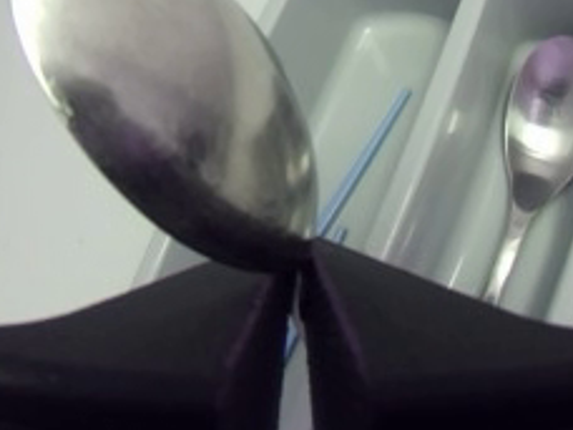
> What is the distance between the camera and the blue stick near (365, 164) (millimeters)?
Around 252 mm
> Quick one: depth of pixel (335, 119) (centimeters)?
Around 26.7 cm
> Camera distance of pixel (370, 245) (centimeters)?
Around 18.4 cm
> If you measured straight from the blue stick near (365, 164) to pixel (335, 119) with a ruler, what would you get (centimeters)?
Around 3.0 cm
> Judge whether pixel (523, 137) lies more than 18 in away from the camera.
No
